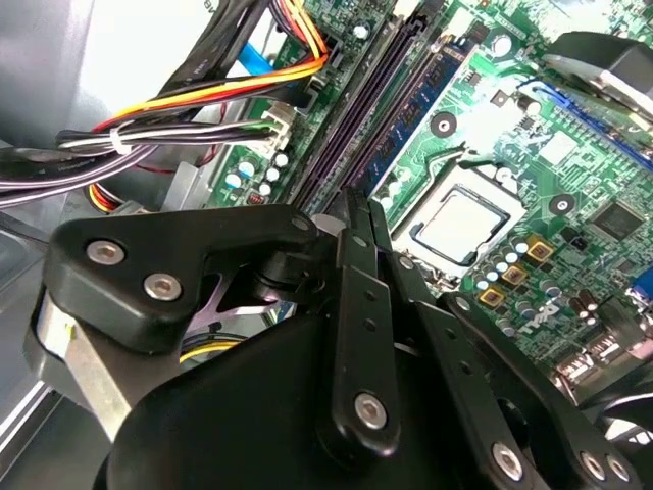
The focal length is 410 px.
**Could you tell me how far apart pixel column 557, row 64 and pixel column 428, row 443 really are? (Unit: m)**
0.132 metres

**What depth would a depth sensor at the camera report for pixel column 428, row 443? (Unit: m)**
0.073 metres

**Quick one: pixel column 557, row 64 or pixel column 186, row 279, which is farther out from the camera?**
pixel column 557, row 64

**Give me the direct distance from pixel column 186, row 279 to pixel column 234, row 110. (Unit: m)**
0.136 metres

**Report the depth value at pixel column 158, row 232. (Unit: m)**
0.087 metres

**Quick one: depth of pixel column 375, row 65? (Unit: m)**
0.169 metres

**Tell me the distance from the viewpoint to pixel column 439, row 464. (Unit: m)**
0.070 metres

